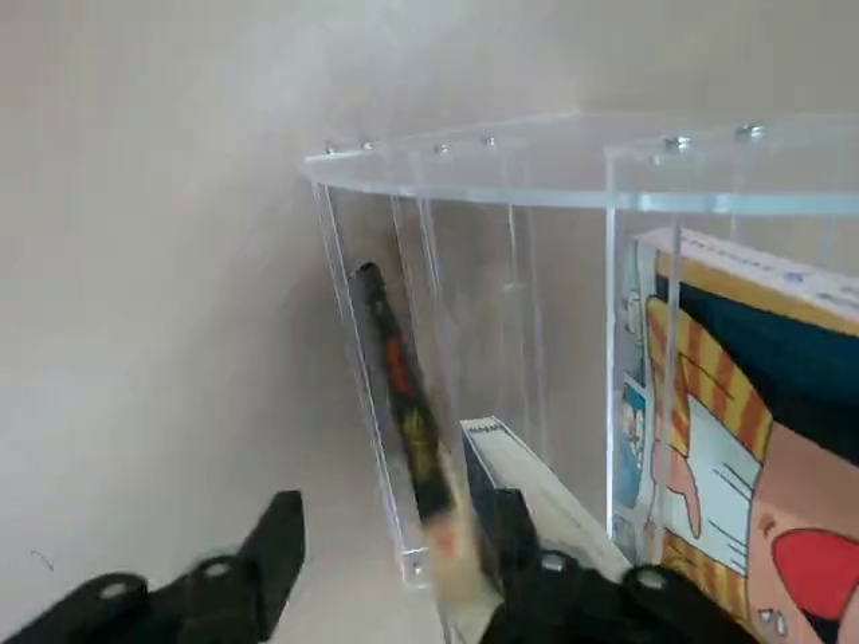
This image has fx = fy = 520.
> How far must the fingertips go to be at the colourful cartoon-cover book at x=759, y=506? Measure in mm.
I'd put it at 94 mm.
